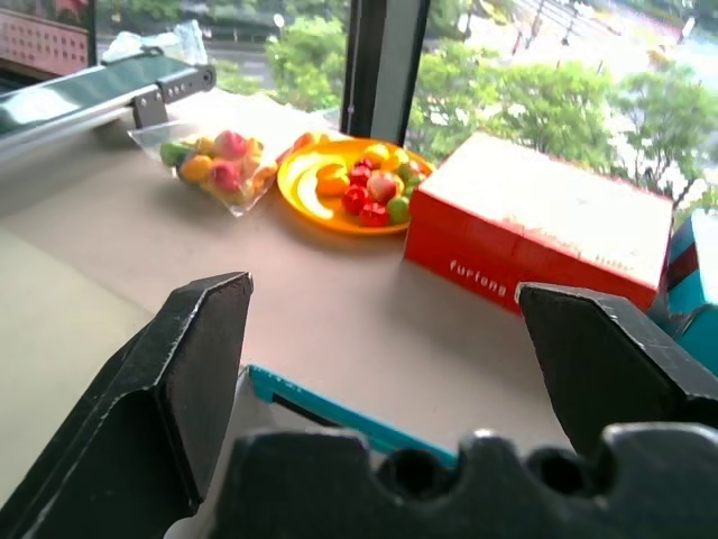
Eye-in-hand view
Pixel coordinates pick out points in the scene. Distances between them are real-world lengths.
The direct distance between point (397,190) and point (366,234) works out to 68 mm.
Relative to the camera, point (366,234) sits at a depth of 475 mm.
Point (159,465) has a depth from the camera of 62 mm.
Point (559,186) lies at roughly 445 mm from the camera.
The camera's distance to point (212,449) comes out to 73 mm.
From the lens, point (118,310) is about 387 mm away.
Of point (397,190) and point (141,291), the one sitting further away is point (397,190).
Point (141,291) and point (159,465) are 384 mm apart.
